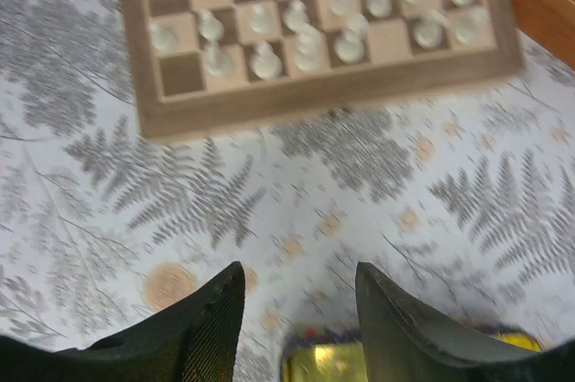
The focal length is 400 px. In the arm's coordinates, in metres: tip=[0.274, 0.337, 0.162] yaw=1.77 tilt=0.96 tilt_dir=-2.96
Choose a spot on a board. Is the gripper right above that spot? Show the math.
Board: pixel (195, 104)
Spot straight below the gripper: (299, 264)
Error right in the picture ≈ -0.075 m
Error up in the picture ≈ 0.116 m
Picture right, in the arm's axes = (cos(yaw), sin(yaw)) = (cos(1.77), sin(1.77)) = (-0.198, 0.980)
Picture up, in the arm's axes = (-sin(yaw), cos(yaw)) = (-0.980, -0.198)
Move = error right × picture right + error up × picture up = -0.075 × (-0.198, 0.980) + 0.116 × (-0.980, -0.198) = (-0.099, -0.096) m
Goal = tip + move = (0.274, 0.337) + (-0.099, -0.096) = (0.175, 0.241) m
Distance to move = √((-0.099)² + (-0.096)²) = 0.138 m
Lined up (within 0.02 m)? 0.138 ≥ 0.02, so no
